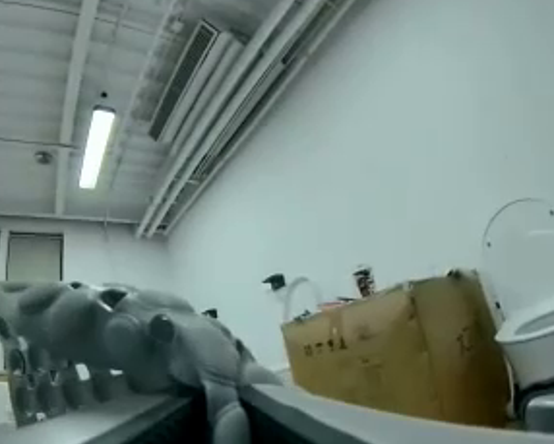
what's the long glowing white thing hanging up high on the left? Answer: light
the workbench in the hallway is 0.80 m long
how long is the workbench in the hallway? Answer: 0.80 m
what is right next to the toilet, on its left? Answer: a cardboard box
If I drew a straight line from the spot at pixel (192,202) to the cardboard box located at (396,346), how long would it be, in m? Just the number. Answer: 3.35
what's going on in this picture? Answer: a low, tilted view of a white-walled room with a big brown box, a white toilet at the right edge, a bulky grey object in front, and pipes and a lit lamp overhead.
